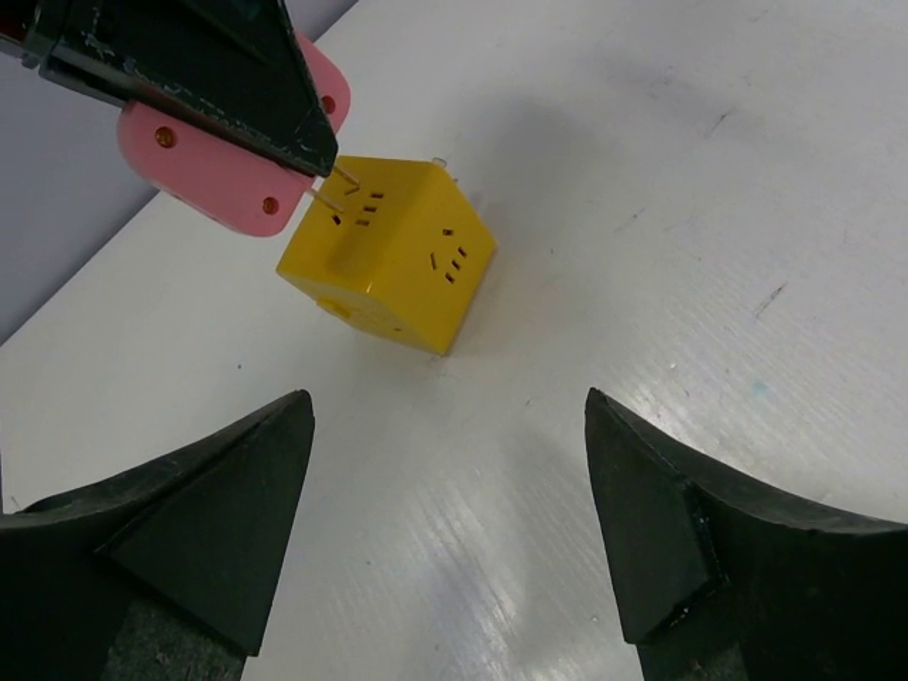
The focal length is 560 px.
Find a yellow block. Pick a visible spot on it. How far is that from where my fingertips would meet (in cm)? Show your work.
Where the fingertips would meet: pixel (445, 407), depth ≈ 14.9 cm
Yellow block: pixel (395, 266), depth ≈ 20.5 cm
Ahead = object depth - fingertip depth = 20.5 - 14.9 = 5.6 cm
Right of the fingertips ≈ -2.0 cm
Down from the fingertips ≈ -4.5 cm
Distance = sqrt(ahead^2 + right^2 + down^2) = sqrt(5.6^2 + (-2.0)^2 + (-4.5)^2) = 7.5 cm
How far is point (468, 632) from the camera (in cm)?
19.3
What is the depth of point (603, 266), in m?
0.23
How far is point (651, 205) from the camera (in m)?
0.23
